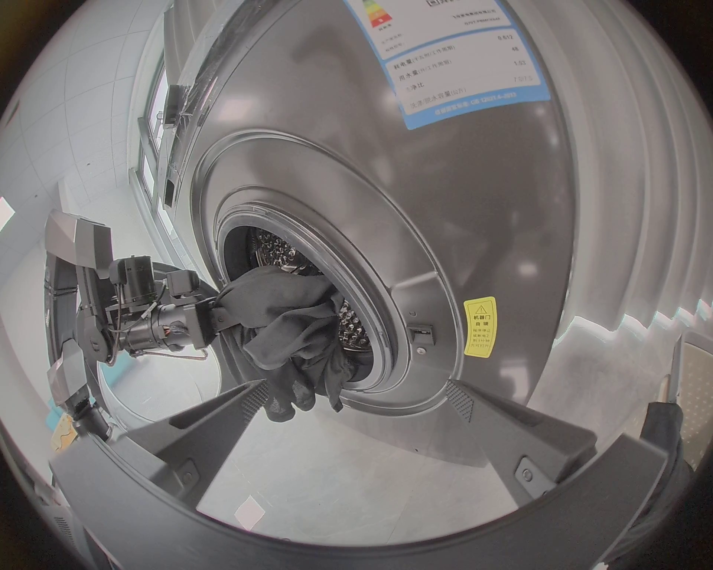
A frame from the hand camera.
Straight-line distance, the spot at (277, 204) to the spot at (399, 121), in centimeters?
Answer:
11.9 cm
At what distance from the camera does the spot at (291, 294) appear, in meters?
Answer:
0.192 m
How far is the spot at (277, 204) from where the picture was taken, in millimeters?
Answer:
152 mm
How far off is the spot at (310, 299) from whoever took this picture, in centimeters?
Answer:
19.7 cm
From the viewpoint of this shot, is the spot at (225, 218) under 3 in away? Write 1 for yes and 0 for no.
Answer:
0
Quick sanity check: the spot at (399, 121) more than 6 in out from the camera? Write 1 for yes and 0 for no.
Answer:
0
